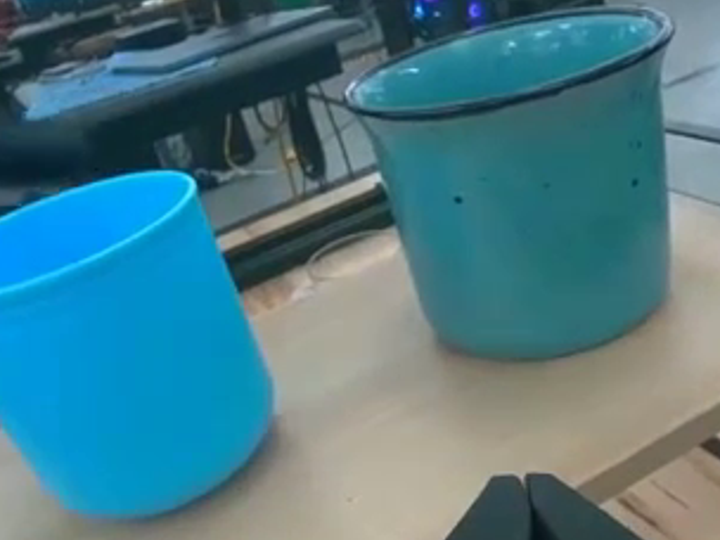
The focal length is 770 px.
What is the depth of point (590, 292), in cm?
25.9
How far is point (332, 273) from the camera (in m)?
0.753
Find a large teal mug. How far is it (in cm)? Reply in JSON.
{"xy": [515, 114], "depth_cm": 21.7}
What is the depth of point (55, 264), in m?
0.270
